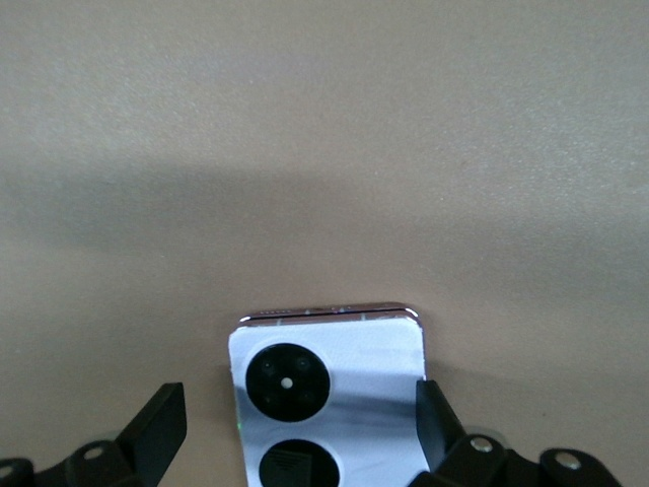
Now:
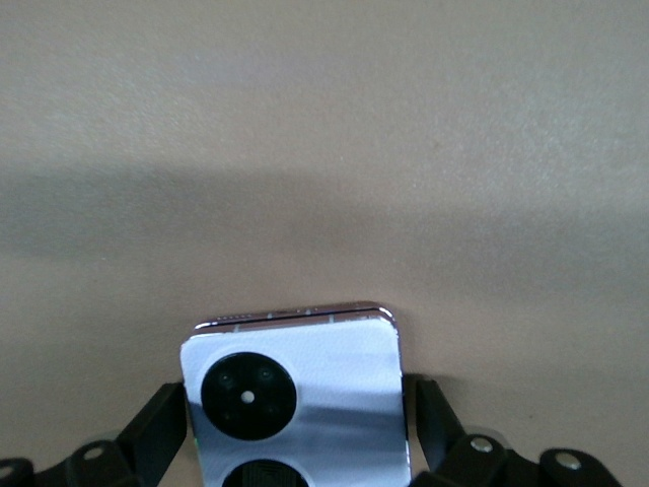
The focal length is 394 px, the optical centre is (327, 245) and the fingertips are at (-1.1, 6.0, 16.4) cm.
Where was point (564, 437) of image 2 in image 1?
[574, 436]
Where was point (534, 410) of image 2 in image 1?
[548, 409]
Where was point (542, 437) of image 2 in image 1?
[553, 435]
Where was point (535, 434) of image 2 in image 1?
[548, 432]
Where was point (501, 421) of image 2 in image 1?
[516, 418]
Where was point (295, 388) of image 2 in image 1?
[329, 377]
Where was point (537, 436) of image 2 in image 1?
[550, 434]
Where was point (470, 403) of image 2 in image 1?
[486, 399]
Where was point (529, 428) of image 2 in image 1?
[542, 426]
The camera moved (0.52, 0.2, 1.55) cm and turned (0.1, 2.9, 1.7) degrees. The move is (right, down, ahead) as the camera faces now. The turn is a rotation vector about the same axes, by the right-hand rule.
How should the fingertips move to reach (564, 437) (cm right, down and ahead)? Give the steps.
Match in image 1: (574, 436)
Lens distortion: small
Corrected for the turn = (574, 436) rotated by (-0.1, -2.9, -1.7) degrees = (553, 424)
Shift in y = 424 − 437 = -13 px
Pixels from centre = 424 − 245 = 179 px
Depth = (focal length × move down − pixels from centre × move ahead) / shift = (394 × 0.2 − 179 × 1.55) / (-13) = (78.8 − 277.45) / (-13) = -198.65 / (-13) = 15.3 cm
Right of the camera ≈ 9.4 cm
Down from the camera ≈ 7.5 cm
Offset = (right, down, depth) − fingertips = (9.4, 7.5, 15.3) − (-1.1, 6.0, 16.4) = (10.5, 1.5, -1.1) cm
Is that point where the fingertips would close? no
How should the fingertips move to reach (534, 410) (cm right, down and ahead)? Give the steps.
Match in image 1: (548, 409)
Lens distortion: small
Corrected for the turn = (548, 409) rotated by (-0.1, -2.9, -1.7) degrees = (527, 399)
Shift in y = 399 − 410 = -11 px
Pixels from centre = 399 − 245 = 154 px
Depth = (focal length × move down − pixels from centre × move ahead) / shift = (394 × 0.2 − 154 × 1.55) / (-11) = (78.8 − 238.7) / (-11) = -159.9 / (-11) = 14.5 cm
Right of the camera ≈ 7.7 cm
Down from the camera ≈ 6.2 cm
Offset = (right, down, depth) − fingertips = (7.7, 6.2, 14.5) − (-1.1, 6.0, 16.4) = (8.8, 0.2, -1.9) cm
Is that point where the fingertips would close? no
